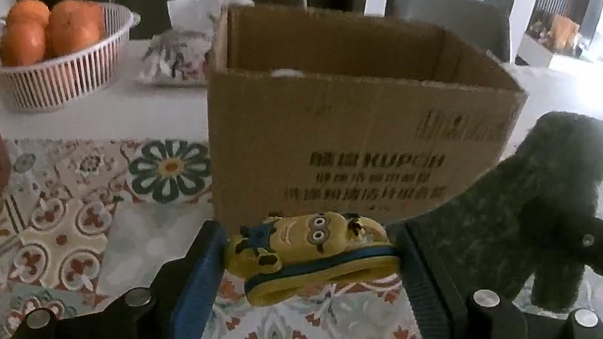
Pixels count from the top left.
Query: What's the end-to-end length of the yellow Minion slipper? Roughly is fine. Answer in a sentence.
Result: In the real world, the longest dimension of the yellow Minion slipper is about 5 centimetres.
